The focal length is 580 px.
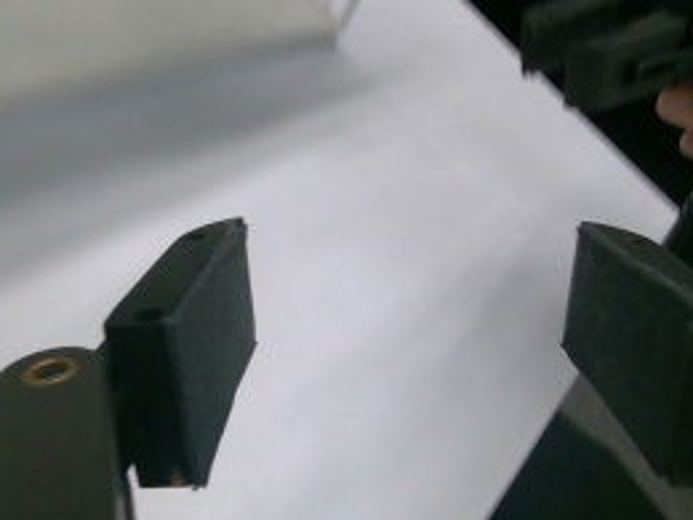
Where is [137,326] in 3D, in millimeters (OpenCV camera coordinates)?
(-27, 9, 75)

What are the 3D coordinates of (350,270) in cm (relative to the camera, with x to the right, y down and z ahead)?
(0.3, 0.6, 29.9)

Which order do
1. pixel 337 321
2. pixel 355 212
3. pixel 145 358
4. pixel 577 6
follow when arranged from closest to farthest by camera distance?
pixel 145 358, pixel 577 6, pixel 337 321, pixel 355 212

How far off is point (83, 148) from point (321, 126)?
0.14 metres

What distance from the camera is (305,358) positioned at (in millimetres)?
257

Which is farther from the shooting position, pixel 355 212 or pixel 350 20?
pixel 350 20

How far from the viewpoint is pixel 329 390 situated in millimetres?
253

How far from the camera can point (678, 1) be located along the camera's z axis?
0.22 meters

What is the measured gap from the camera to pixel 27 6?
283 mm

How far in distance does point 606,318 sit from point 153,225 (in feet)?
0.70

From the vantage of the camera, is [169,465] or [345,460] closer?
[169,465]

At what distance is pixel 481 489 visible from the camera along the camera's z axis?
10.17 inches

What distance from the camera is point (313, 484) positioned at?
0.740 feet

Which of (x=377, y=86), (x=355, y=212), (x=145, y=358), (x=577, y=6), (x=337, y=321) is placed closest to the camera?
(x=145, y=358)

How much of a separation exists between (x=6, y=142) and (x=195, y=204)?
8.1 centimetres

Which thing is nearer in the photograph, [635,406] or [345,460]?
[635,406]

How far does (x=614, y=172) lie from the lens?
1.649 feet

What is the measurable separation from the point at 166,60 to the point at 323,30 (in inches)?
5.01

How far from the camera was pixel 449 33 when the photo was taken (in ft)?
1.65

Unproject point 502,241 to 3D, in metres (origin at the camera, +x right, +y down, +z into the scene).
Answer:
(0.102, -0.012, 0.372)

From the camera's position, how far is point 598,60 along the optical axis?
0.18 m

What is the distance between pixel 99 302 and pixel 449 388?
0.540ft

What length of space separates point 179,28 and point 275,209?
0.391ft
